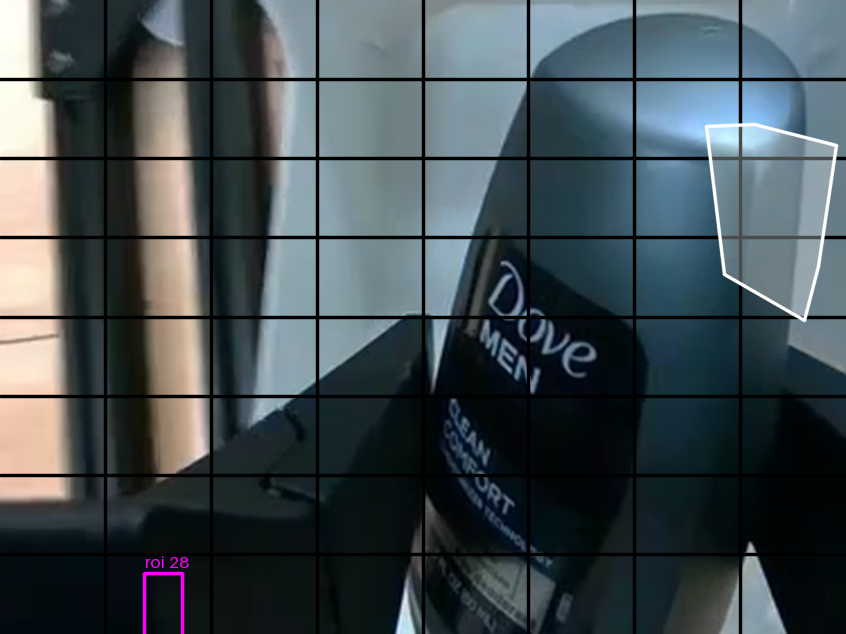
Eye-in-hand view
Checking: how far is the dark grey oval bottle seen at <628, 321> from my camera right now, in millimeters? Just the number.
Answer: 68
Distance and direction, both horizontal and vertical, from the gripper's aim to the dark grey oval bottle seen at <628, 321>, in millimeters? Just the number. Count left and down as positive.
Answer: [-1, -25]
